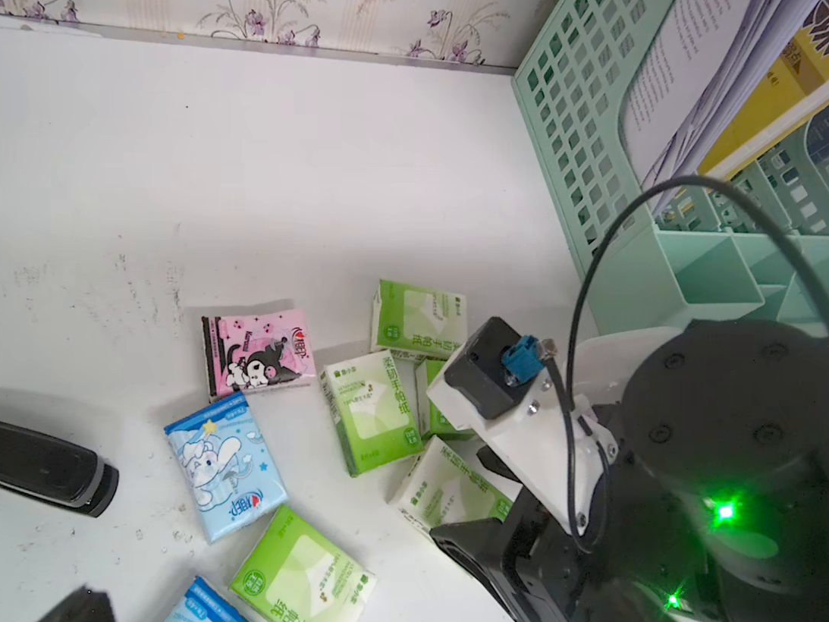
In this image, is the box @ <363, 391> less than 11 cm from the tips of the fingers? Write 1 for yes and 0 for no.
0
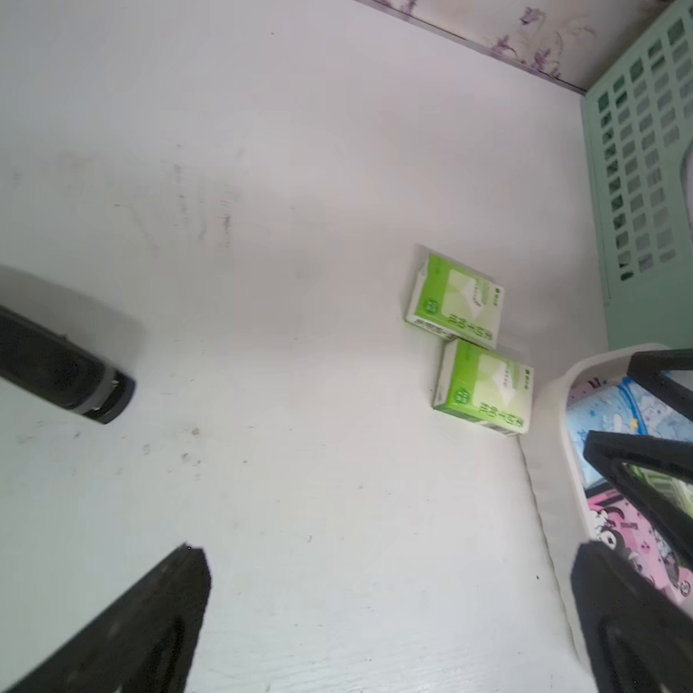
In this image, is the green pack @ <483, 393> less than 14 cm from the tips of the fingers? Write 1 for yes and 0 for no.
0
